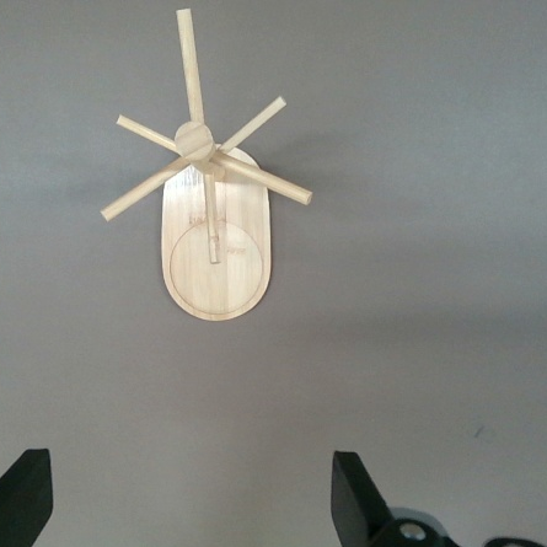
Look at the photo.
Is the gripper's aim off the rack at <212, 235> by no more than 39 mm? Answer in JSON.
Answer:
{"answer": false}
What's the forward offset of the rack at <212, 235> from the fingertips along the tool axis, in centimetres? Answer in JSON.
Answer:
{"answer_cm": 27.9}
